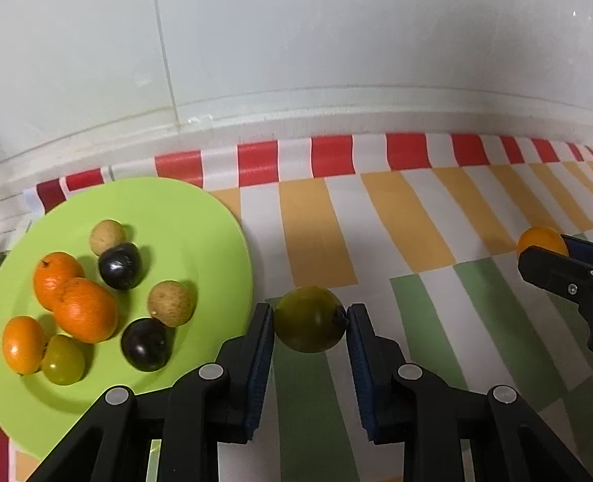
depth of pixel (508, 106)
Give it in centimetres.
28.1 centimetres.
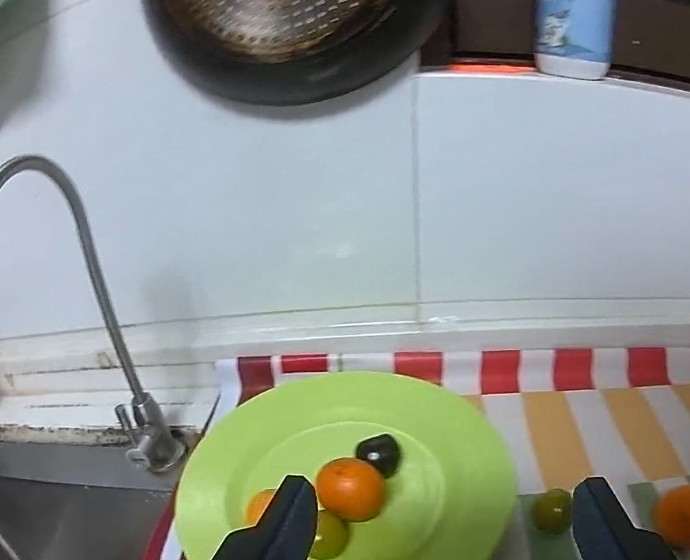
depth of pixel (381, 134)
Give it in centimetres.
34.4 centimetres.
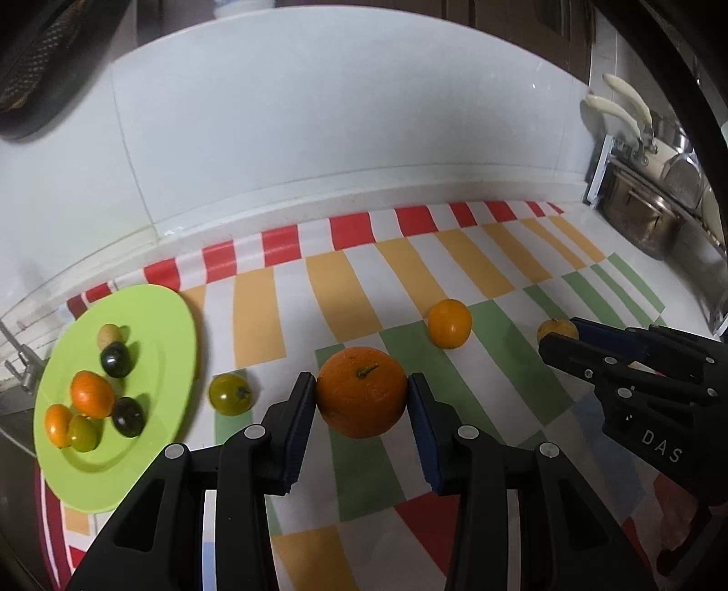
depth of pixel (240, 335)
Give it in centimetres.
20.0 centimetres.
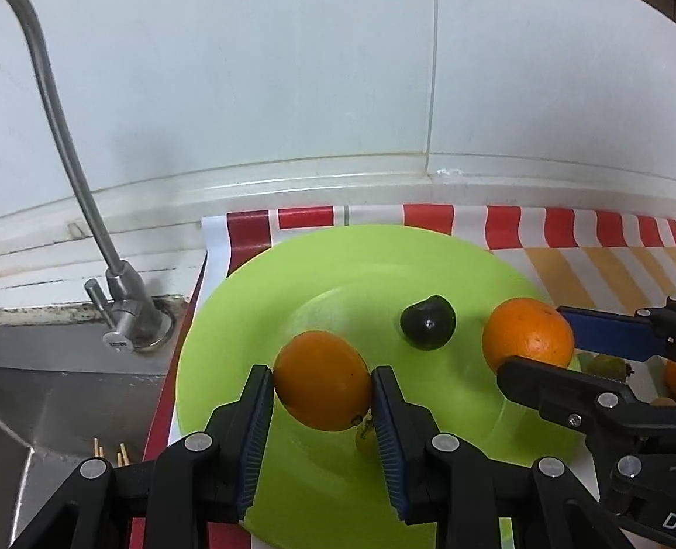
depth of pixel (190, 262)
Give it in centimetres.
26.8 centimetres.
